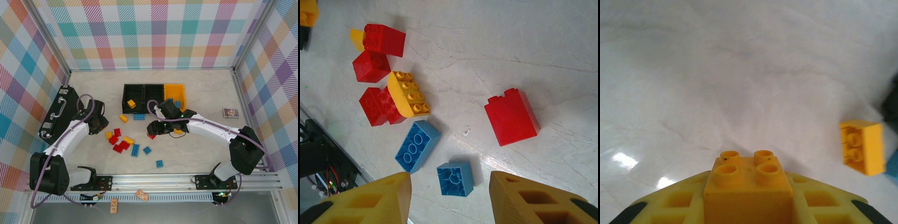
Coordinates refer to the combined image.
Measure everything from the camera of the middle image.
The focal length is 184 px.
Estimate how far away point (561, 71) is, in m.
0.156
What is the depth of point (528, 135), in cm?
14.4
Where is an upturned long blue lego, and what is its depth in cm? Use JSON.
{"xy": [417, 145], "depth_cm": 22.4}
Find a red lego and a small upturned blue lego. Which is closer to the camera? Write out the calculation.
Red lego: at (512, 117), depth ≈ 15.0 cm
Small upturned blue lego: at (455, 179), depth ≈ 20.7 cm
Comparison: 15.0 < 20.7
Closer to the camera: red lego
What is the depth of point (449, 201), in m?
0.229
